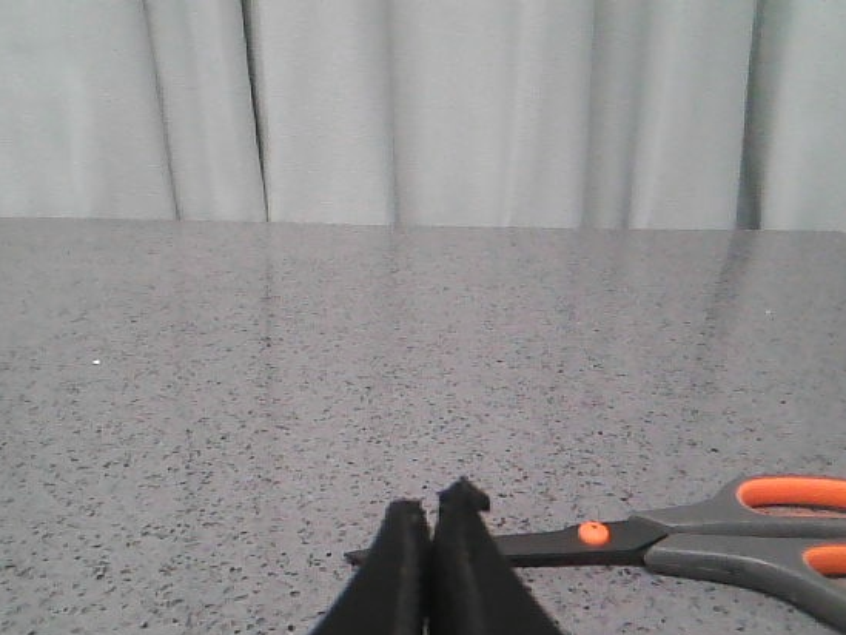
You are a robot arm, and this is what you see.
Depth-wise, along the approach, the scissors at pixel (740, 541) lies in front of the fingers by 110 millimetres.
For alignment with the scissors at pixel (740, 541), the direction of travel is right.
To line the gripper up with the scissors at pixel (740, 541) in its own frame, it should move 101 millimetres to the right and 76 millimetres down.
